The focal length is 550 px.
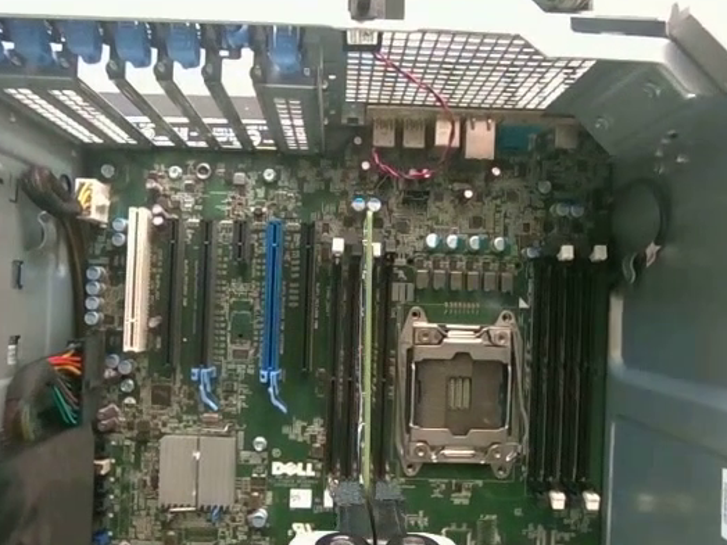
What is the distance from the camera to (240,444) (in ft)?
1.070

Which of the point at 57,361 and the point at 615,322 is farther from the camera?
the point at 615,322

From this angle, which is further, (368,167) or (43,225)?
(368,167)

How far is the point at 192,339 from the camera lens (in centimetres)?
32.8

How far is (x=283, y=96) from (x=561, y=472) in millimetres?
269

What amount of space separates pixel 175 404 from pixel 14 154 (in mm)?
163

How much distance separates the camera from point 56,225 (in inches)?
11.98

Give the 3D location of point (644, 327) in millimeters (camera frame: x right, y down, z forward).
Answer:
(157, 31, 311)

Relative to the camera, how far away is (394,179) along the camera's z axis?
34.0 cm

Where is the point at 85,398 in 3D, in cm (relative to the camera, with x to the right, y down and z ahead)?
(-16.0, 7.2, 30.3)

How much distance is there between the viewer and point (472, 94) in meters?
0.291

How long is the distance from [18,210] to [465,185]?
25.0cm

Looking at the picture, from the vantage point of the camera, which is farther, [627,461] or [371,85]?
[627,461]

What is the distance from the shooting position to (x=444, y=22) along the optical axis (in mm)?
194

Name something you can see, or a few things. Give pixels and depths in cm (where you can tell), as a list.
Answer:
- ram (368, 359)
- socket (458, 388): 33.3 cm

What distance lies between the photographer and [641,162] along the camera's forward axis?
307 mm

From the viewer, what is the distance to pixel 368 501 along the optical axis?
0.124 meters

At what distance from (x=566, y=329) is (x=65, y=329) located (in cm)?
30.4
